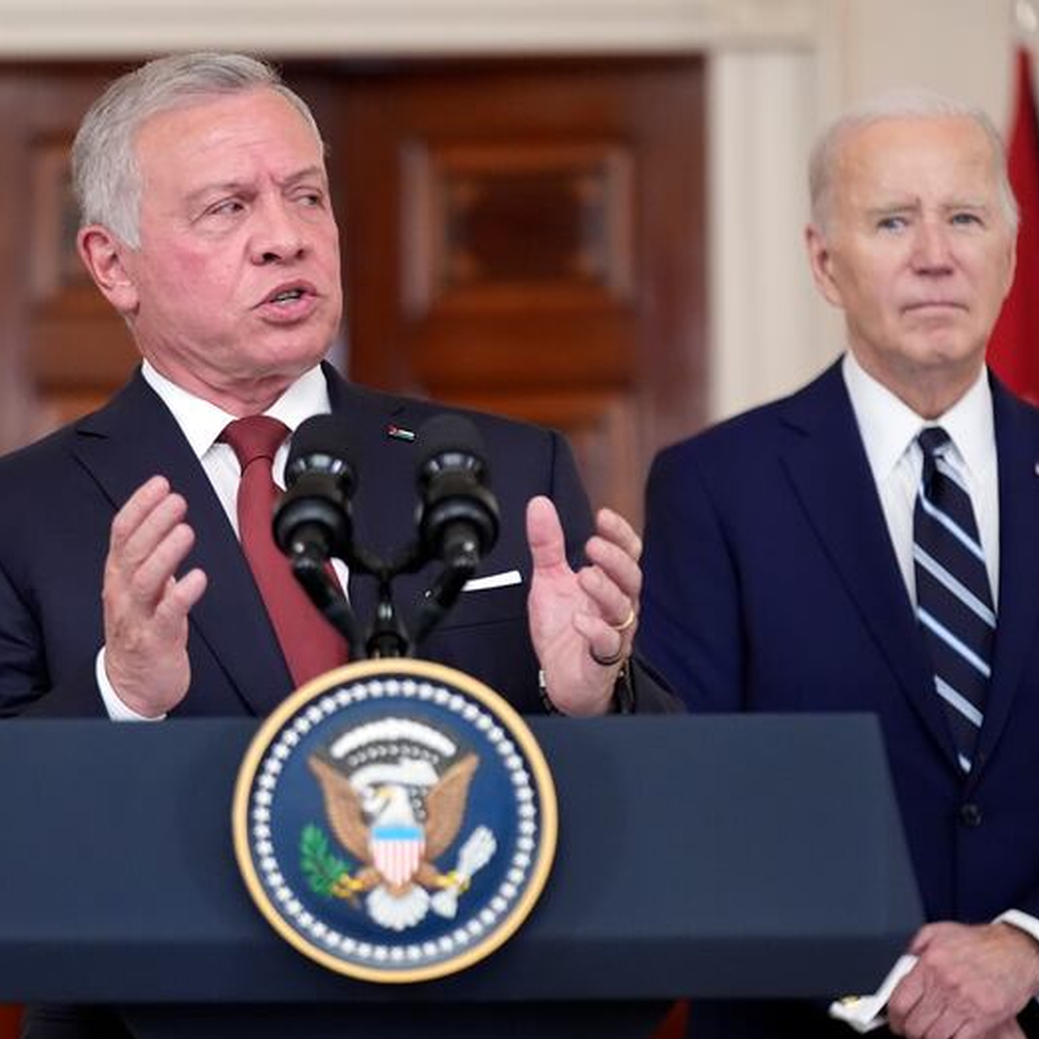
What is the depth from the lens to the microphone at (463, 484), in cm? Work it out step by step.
Edges: (452, 413), (455, 570)
True span parallel to the image plane ≈ 11.8 cm
Apparent span = √((455 - 452)² + (570 - 413)²) = 157 px
Focal length ≈ 4960 px
Distance = focal length × true span / apparent span = 4960 × 11.8 / 157 = 372.8 cm
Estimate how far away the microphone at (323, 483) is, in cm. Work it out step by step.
Edges: (332, 414), (324, 570)
True span parallel to the image plane ≈ 11.7 cm
Apparent span = √((332 - 324)² + (570 - 414)²) = 156 px
Distance = focal length × true span / apparent span = 4960 × 11.7 / 156 = 372.0 cm
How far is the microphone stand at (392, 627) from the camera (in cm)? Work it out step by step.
Edges: (290, 557), (478, 561)
True span parallel to the image plane ≈ 14.1 cm
Apparent span = √((478 - 290)² + (561 - 557)²) = 188 px
Distance = focal length × true span / apparent span = 4960 × 14.1 / 188 = 372.0 cm
